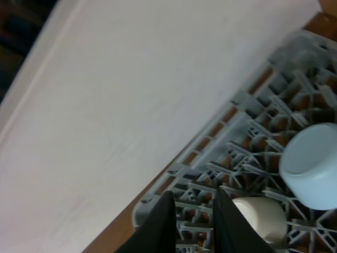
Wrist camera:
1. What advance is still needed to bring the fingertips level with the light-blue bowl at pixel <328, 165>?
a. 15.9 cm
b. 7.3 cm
a. 15.9 cm
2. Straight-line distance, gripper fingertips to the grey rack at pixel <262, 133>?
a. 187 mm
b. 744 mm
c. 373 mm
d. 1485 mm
c. 373 mm
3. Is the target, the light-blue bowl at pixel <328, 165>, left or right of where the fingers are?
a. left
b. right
b. right
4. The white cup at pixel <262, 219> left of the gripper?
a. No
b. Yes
a. No
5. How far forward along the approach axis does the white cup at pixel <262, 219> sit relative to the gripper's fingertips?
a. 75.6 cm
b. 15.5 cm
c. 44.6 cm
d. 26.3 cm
b. 15.5 cm
